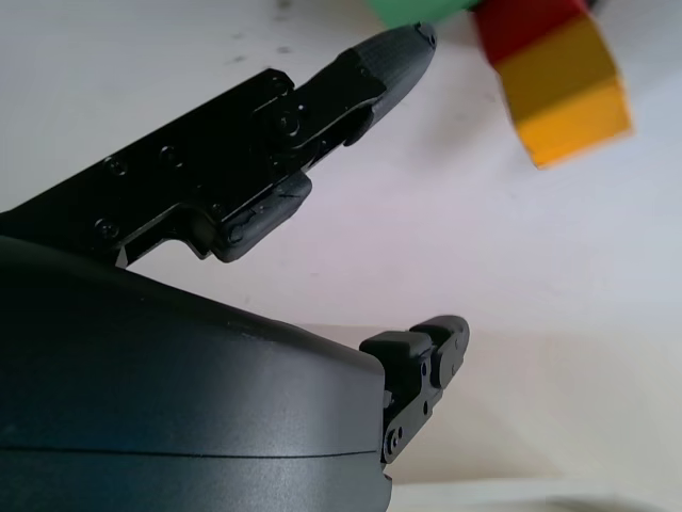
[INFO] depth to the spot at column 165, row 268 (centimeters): 52.2
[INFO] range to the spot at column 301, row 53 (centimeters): 27.7
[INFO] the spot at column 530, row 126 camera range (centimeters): 20.6
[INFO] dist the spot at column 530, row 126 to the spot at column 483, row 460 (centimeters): 82.0
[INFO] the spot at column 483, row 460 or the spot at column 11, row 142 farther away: spot at column 483, row 460
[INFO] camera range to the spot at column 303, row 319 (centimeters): 67.1
